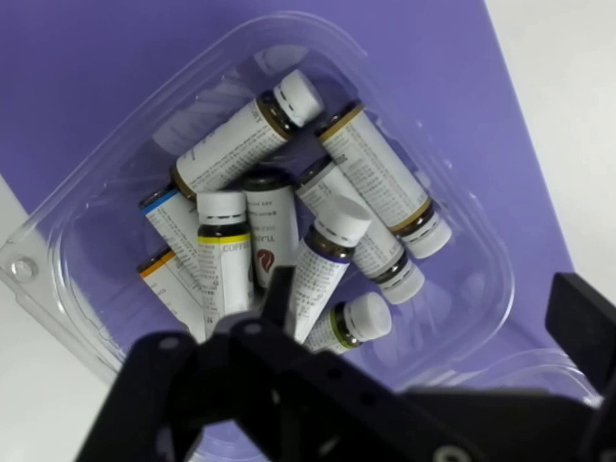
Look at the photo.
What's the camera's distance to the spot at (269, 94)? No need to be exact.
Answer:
The distance between the lens and the spot at (269, 94) is 21 cm.
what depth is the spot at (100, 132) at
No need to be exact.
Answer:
The distance from the camera to the spot at (100, 132) is 25 cm.
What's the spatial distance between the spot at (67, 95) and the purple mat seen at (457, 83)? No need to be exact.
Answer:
Between the spot at (67, 95) and the purple mat seen at (457, 83), the distance is 20 cm.
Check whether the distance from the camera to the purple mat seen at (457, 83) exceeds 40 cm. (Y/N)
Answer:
N.
